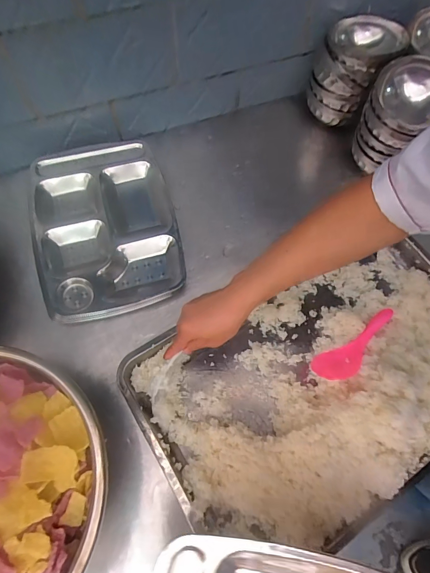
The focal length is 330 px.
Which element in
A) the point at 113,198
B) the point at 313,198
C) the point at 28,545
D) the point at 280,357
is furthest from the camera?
the point at 313,198

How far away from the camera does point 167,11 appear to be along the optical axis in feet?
1.839

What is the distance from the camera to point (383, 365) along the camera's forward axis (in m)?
0.521

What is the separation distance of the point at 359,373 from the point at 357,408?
0.193 feet

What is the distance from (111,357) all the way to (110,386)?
5.0 centimetres

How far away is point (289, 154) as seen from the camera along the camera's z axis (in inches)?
31.76

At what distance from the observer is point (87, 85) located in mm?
611

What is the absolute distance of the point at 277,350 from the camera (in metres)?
0.589

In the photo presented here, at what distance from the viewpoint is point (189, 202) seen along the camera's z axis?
706 millimetres

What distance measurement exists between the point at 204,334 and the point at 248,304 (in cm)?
7.2

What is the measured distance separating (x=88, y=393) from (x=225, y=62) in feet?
2.237

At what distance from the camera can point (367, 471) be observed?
468mm

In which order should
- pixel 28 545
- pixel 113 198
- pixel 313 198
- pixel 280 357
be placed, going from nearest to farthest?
pixel 28 545 < pixel 280 357 < pixel 113 198 < pixel 313 198

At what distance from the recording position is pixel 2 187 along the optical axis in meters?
0.721

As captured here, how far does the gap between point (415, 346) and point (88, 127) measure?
2.422 ft

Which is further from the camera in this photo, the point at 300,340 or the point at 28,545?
the point at 300,340

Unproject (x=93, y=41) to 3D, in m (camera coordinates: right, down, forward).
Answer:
(-0.200, -0.402, 0.559)

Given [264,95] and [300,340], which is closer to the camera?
[300,340]

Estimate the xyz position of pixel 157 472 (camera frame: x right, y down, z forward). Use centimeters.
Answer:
(-9.0, 29.1, 51.8)

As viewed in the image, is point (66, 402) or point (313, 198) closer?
point (66, 402)

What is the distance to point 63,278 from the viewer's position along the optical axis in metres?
0.608

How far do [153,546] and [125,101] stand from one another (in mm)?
771

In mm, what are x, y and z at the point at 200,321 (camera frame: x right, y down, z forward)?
(-19, 46, 436)
